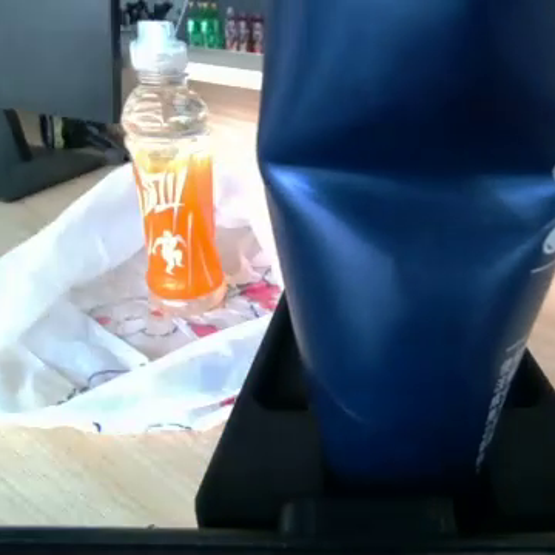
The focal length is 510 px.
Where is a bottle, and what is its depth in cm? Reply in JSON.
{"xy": [165, 113], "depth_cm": 37.8}
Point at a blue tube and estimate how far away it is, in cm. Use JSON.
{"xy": [440, 113], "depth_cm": 4.2}
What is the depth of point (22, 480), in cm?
31.6
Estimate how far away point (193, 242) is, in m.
0.432
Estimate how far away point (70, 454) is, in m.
0.328
